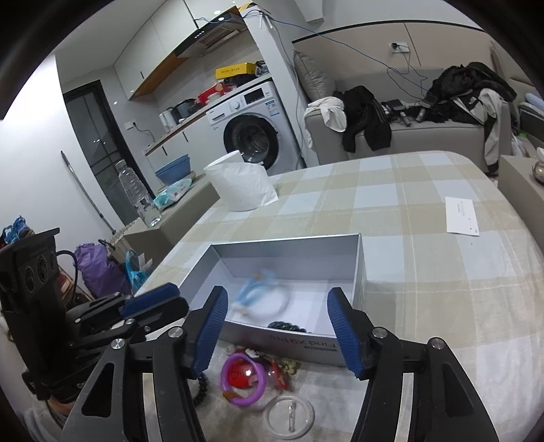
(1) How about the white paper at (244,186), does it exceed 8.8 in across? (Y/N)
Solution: N
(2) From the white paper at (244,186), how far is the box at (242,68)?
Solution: 133.9 cm
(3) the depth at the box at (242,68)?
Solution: 115.4 cm
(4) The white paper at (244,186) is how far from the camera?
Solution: 44.7 cm
